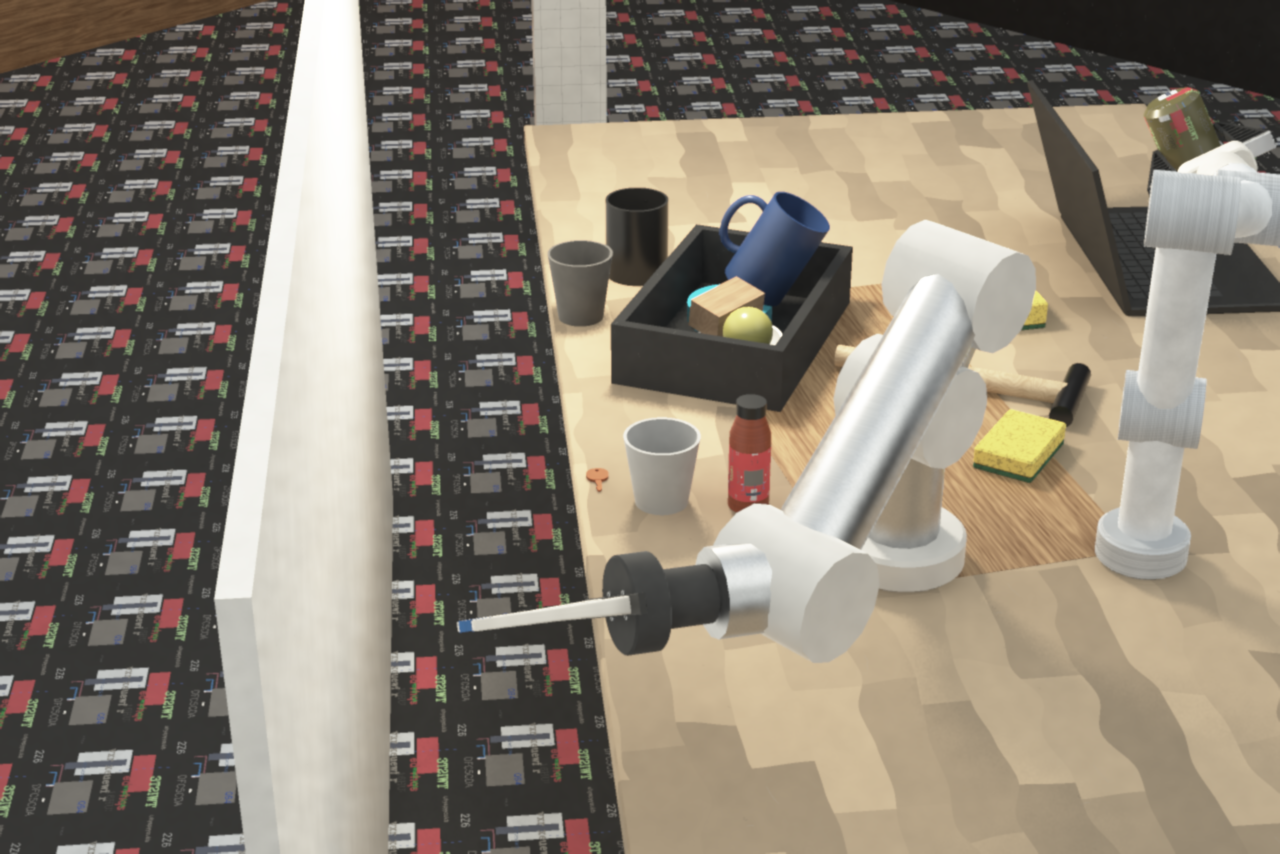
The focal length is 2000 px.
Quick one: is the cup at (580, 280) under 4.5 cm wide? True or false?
false
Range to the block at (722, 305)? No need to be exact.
229 cm
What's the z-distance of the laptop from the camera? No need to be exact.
246 cm
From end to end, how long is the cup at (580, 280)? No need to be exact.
11 cm
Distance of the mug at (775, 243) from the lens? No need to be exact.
233 cm
